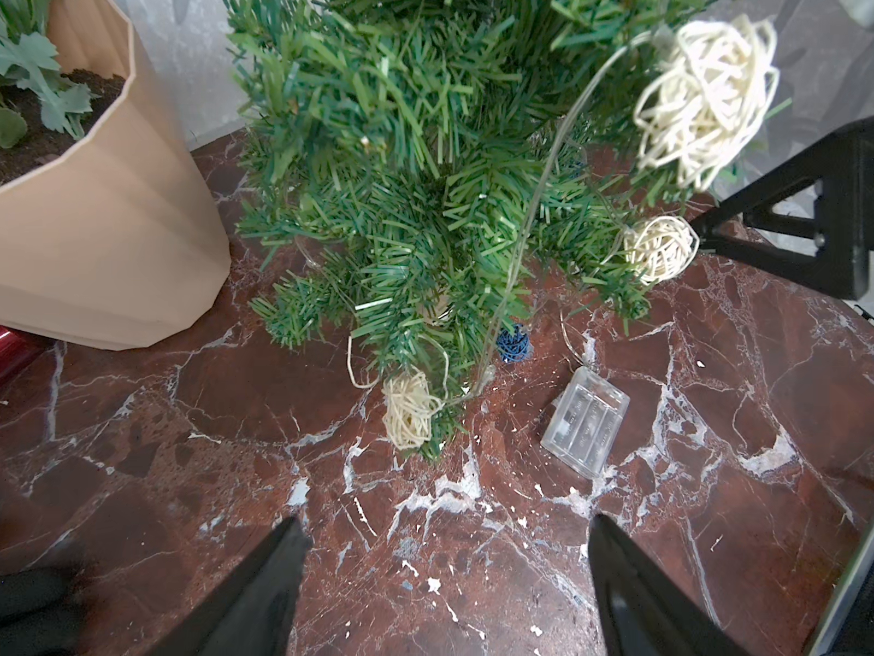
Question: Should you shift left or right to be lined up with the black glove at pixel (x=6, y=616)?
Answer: left

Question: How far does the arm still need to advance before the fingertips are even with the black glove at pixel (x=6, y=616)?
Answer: Around 2.8 inches forward.

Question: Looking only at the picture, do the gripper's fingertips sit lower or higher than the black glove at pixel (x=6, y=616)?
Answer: In the picture, the gripper's fingertips appear higher than the black glove at pixel (x=6, y=616).

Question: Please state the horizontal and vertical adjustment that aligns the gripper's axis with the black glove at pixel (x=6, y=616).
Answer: Shift 11.2 inches left and 7.0 inches down.

